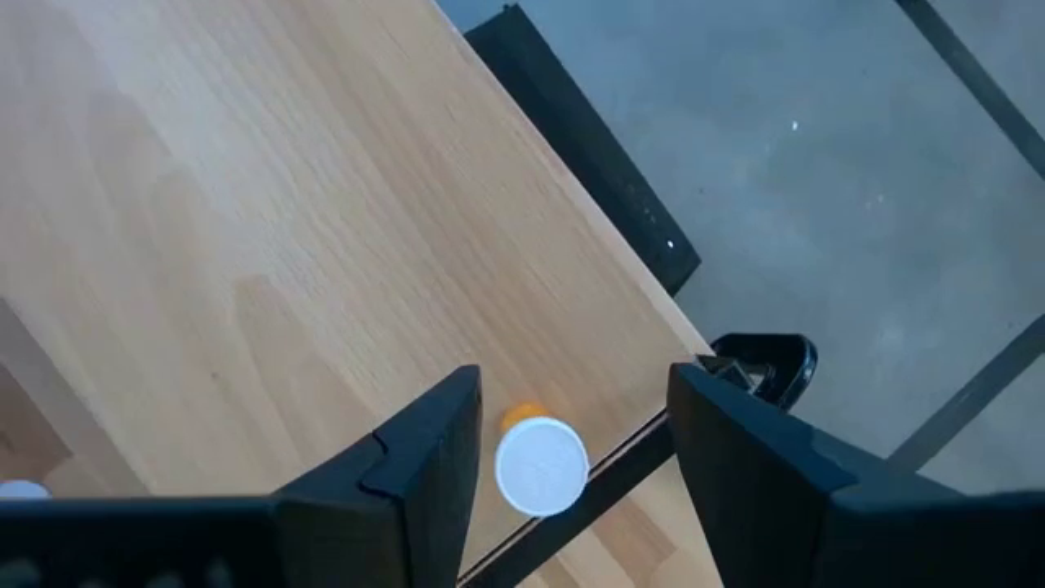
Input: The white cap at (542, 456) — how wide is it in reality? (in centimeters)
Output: 2.6
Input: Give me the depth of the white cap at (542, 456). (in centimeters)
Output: 14.7
